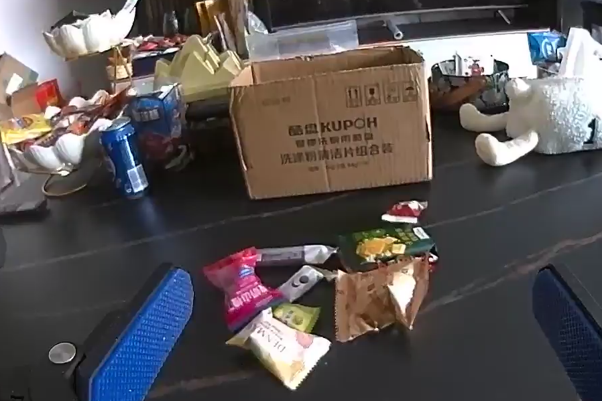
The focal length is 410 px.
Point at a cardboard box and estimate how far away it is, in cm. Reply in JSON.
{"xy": [343, 120], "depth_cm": 47.1}
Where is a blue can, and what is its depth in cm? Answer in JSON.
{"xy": [120, 144], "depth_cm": 52.2}
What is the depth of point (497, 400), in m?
0.234
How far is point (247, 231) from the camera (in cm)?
45.9
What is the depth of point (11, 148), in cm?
50.2
